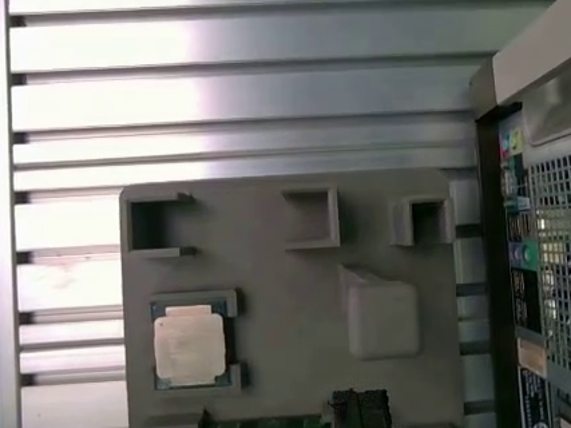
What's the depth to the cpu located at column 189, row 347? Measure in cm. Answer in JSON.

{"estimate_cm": 33.5}

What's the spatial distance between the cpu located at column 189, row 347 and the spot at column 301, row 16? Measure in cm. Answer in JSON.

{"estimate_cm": 23.1}

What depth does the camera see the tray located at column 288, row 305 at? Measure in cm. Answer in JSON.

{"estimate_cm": 35.0}

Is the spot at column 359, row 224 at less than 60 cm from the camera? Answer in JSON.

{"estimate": true}

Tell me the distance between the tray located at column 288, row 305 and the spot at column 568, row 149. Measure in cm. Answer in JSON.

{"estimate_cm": 19.3}

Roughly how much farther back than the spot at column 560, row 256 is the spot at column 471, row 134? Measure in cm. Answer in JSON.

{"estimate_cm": 8.9}

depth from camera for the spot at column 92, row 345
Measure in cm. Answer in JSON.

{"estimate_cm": 35.9}

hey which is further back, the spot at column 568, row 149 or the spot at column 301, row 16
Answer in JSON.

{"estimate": "spot at column 301, row 16"}

